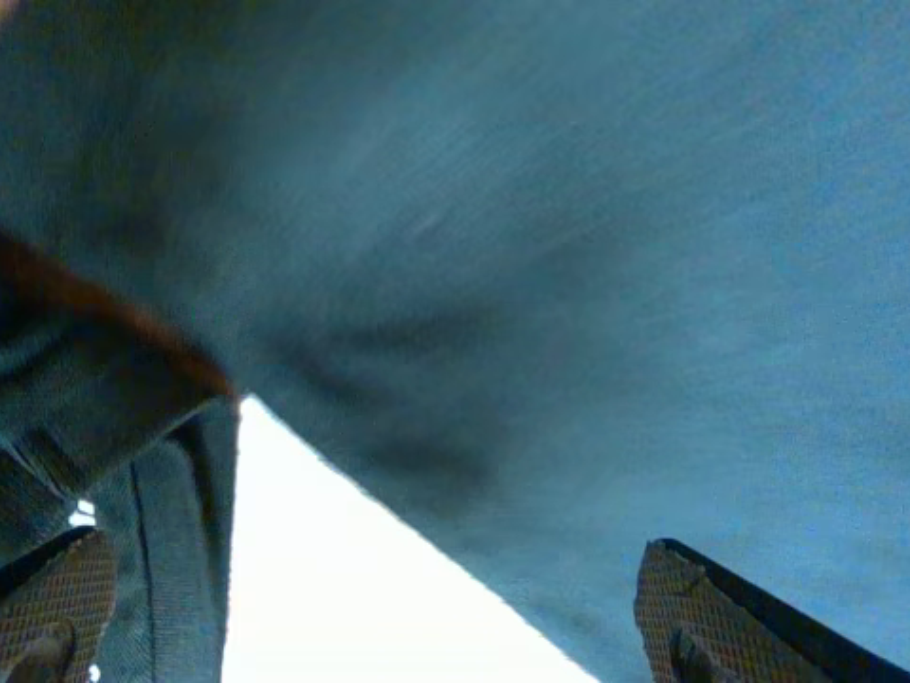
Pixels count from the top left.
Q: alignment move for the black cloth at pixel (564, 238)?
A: 1.4 inches right, then 1.5 inches up
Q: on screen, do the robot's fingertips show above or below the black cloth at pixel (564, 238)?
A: below
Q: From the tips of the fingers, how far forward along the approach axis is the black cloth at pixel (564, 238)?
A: ~1.7 inches
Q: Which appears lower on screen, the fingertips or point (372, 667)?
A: point (372, 667)
